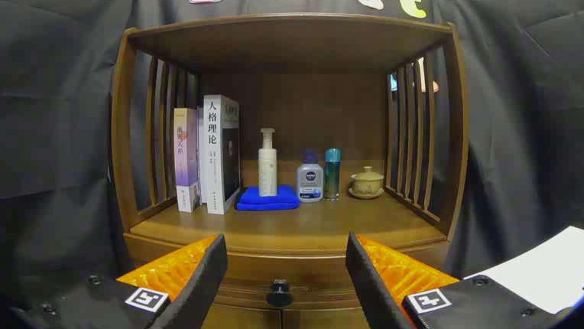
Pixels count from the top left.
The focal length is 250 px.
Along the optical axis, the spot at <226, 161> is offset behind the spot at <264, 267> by 17.7 cm.
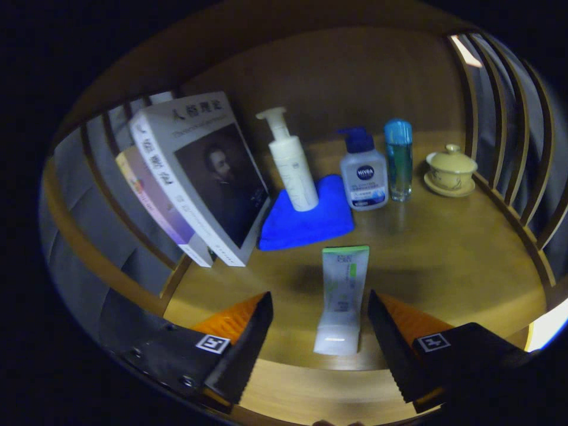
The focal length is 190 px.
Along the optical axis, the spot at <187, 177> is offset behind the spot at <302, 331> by 3.5 cm.
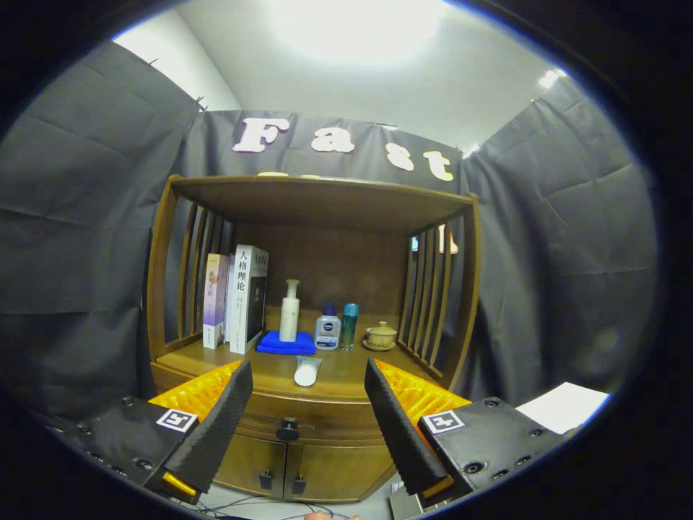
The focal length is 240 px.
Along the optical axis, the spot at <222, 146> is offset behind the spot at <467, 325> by 66.3 cm.
